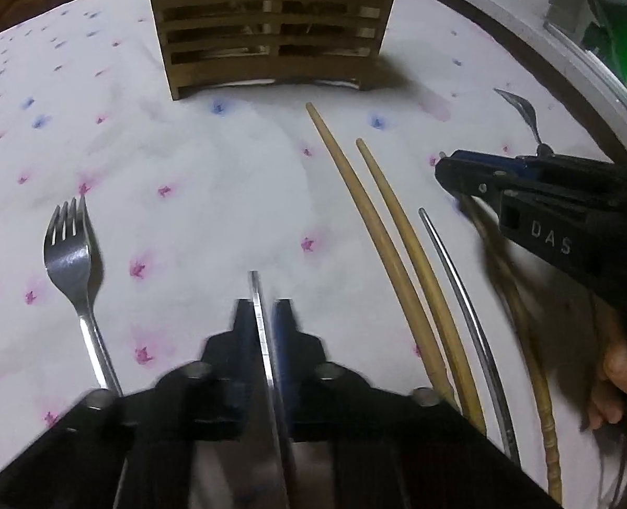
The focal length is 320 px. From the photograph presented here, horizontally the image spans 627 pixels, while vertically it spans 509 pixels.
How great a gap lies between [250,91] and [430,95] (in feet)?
0.46

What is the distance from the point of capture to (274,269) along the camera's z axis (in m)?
0.14

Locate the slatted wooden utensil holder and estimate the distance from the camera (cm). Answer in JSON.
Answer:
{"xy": [271, 6], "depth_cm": 14.1}

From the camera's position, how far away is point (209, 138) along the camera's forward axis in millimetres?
164

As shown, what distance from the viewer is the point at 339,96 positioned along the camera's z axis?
200 mm

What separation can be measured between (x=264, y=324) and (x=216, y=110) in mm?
131

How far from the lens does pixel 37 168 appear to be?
0.14 metres

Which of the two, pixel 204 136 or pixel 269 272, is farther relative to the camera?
pixel 204 136

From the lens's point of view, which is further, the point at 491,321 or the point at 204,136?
the point at 204,136

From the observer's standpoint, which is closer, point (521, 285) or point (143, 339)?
point (143, 339)

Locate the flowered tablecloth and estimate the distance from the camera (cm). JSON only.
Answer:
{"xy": [182, 157], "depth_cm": 15.5}

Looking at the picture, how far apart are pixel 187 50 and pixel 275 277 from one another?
14.2 centimetres

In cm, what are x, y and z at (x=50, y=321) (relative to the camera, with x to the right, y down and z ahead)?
(-11.2, 3.3, 10.5)

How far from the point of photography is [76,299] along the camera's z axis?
11.0 centimetres

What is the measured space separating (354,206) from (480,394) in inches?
4.41

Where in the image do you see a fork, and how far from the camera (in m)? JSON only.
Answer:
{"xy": [69, 262], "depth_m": 0.113}

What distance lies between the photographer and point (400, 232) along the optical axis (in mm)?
157

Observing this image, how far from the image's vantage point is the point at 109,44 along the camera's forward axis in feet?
0.66

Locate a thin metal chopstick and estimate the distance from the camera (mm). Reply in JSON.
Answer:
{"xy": [258, 288], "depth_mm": 129}

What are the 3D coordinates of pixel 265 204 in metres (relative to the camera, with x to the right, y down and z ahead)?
(-0.022, -0.024, 0.150)

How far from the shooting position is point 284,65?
7.16 inches
